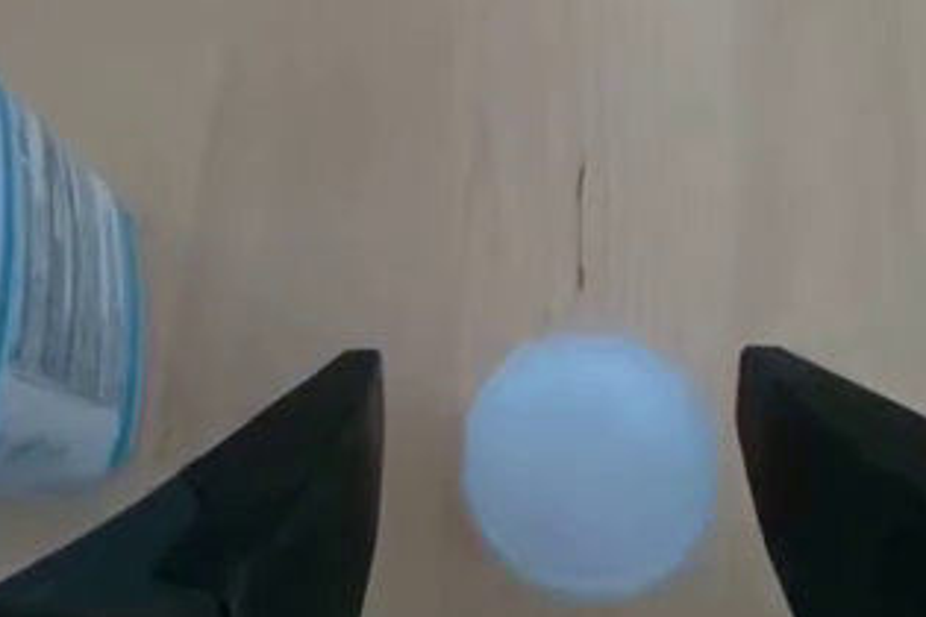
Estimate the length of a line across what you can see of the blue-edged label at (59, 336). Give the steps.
Real size ≈ 4.5 cm
Edge pixels: (41, 484), (81, 163)
Size in pixels = √((81 − 41)² + (484 − 163)²) = 323 px
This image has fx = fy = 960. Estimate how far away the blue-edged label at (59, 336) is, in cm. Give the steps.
Distance from the camera = focal length × real size / size in pixels = 960 × 4.5 / 323 = 13.4 cm
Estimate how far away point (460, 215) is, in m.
0.166
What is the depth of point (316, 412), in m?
0.089
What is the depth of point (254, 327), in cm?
15.9
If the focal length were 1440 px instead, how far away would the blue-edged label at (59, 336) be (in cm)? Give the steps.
Distance from the camera = focal length × real size / size in pixels = 1440 × 4.5 / 323 = 20.1 cm
